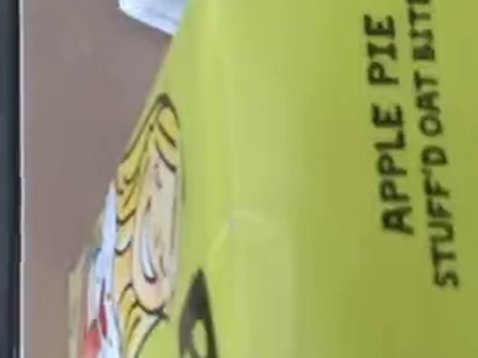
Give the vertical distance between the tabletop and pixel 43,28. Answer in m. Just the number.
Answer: 0.000
